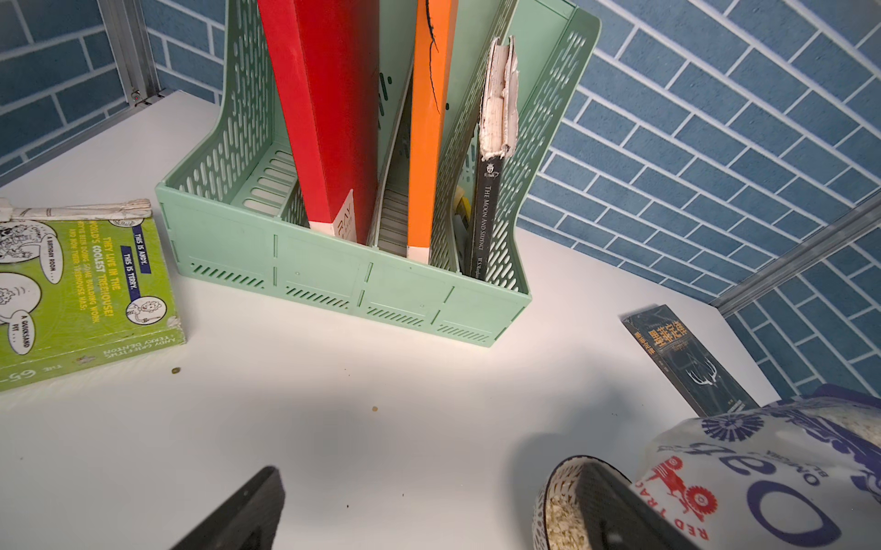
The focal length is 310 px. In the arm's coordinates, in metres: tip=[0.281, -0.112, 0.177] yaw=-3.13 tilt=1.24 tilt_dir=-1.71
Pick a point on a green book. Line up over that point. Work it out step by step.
Green book: at (87, 300)
Where the gripper would land: (334, 539)
Gap right in the image: about -0.202 m
Gap up in the image: about 0.119 m
Image right, in the arm's axes = (cos(yaw), sin(yaw)) = (cos(-3.13), sin(-3.13)) = (-1.000, -0.012)
Image up, in the arm's axes = (-sin(yaw), cos(yaw)) = (0.012, -1.000)
Move = gap right * image right + gap up * image up = -0.202 * (-1.000, -0.012) + 0.119 * (0.012, -1.000) = (0.203, -0.117) m
Target = tip + move = (0.281, -0.112) + (0.203, -0.117) = (0.484, -0.229) m
Length of the move = sqrt(0.203^2 + (-0.117)^2) = 0.234 m
Lined up before moving (within 0.02 m)? 0.234 >= 0.02, so no
